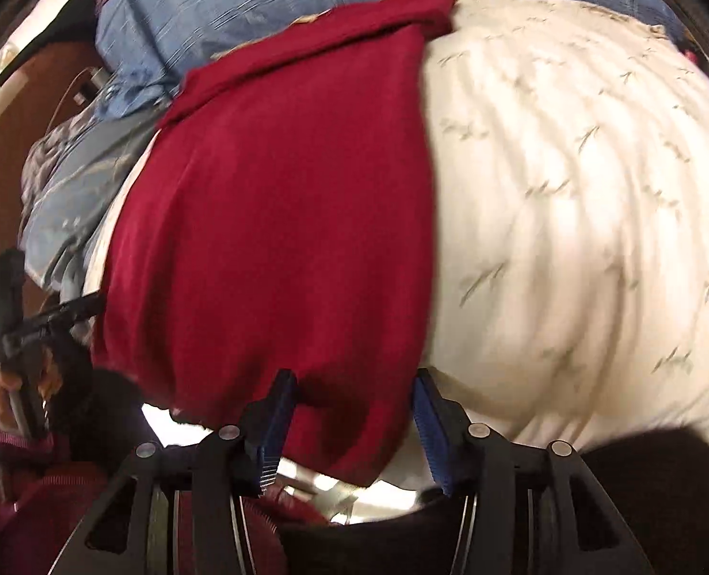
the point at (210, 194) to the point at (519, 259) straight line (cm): 19.1
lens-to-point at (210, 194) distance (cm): 18.2
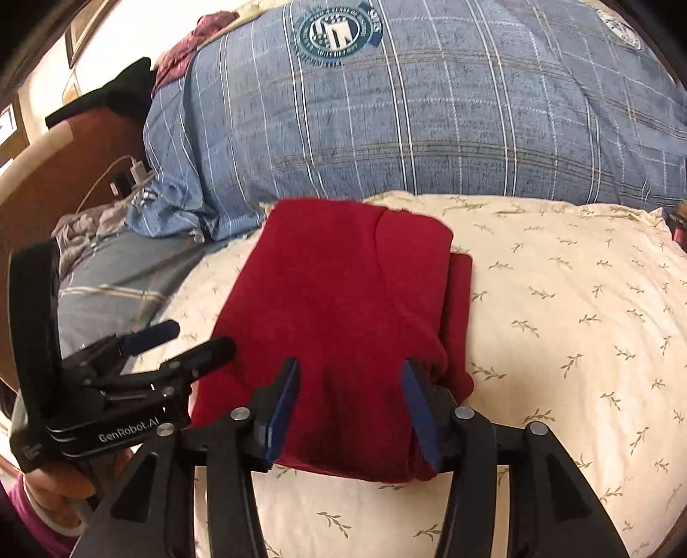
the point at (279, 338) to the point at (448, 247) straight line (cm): 14.2
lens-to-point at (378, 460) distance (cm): 10.8
